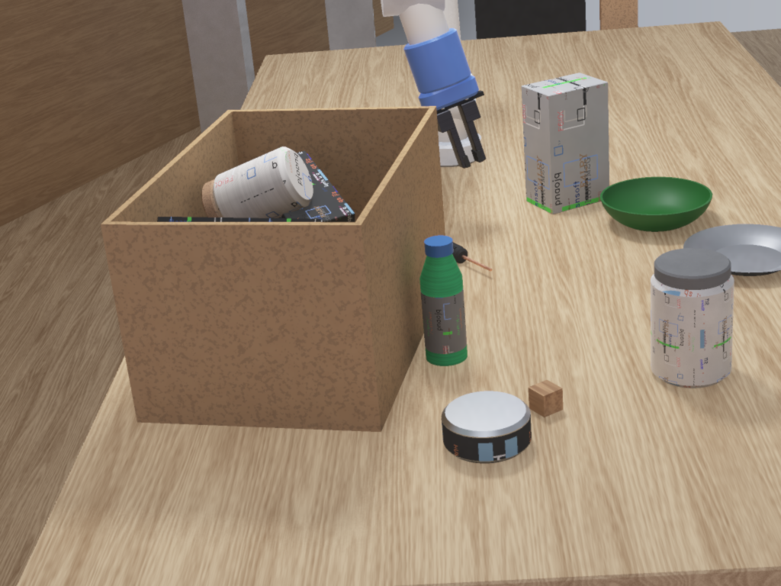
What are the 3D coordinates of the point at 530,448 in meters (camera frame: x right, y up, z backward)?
(0.133, -0.148, -1.240)

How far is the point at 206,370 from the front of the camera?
1306 mm

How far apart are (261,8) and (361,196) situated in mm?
4173

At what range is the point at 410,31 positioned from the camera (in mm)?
1661

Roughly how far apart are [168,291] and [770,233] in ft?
2.570

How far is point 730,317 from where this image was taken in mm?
1299

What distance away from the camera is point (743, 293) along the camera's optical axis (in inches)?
59.59

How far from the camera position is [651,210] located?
1763 mm

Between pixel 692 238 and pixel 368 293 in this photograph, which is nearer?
pixel 368 293

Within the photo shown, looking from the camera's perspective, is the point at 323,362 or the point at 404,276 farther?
the point at 404,276

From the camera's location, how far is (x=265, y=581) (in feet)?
3.552

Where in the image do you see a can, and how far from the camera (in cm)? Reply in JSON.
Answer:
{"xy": [486, 426], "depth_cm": 121.4}

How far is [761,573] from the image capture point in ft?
3.432

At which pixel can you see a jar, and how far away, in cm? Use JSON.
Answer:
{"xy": [260, 188], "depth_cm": 141.9}

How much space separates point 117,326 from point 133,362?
2.319m

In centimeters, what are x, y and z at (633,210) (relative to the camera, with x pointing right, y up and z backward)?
(32.9, 11.2, -176.5)

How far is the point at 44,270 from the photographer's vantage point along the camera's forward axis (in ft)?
13.148

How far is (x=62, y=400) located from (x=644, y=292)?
2.021 m

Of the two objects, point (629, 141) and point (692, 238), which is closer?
point (692, 238)
